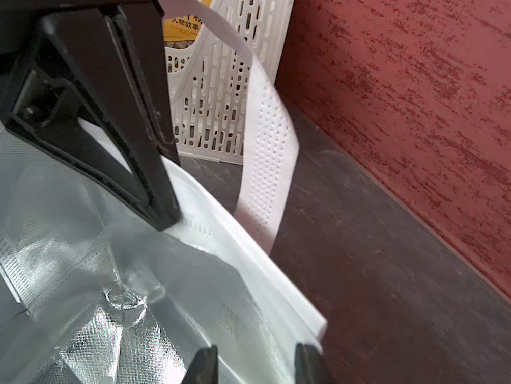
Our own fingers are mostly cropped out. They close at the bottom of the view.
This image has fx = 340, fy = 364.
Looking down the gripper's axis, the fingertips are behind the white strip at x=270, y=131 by 69 mm.
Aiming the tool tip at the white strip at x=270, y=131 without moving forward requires 6 mm to the right and 39 mm up.
